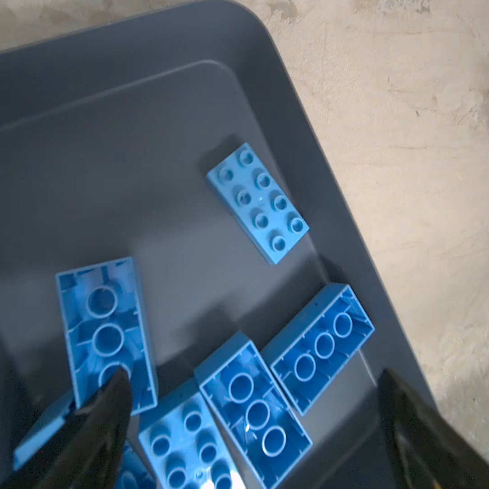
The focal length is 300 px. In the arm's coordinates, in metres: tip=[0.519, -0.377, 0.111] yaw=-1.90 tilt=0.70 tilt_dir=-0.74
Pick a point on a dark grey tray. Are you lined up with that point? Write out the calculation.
Dark grey tray: pixel (72, 134)
Where the gripper would land if it went straight down: (203, 329)
Offset right in the picture ≈ -0.073 m
Offset up in the picture ≈ 0.098 m
Picture right, in the arm's axes = (cos(yaw), sin(yaw)) = (cos(-1.90), sin(-1.90)) = (-0.323, -0.946)
Picture up, in the arm's axes = (-sin(yaw), cos(yaw)) = (0.946, -0.323)
Move = offset right · picture right + offset up · picture up = -0.073 · (-0.323, -0.946) + 0.098 · (0.946, -0.323) = (0.116, 0.037) m
Goal = tip + move = (0.519, -0.377) + (0.116, 0.037) = (0.635, -0.340) m
Length of the move = √(0.116² + 0.037²) = 0.122 m
Lined up (within 0.02 m)? 0.122 ≥ 0.02, so no
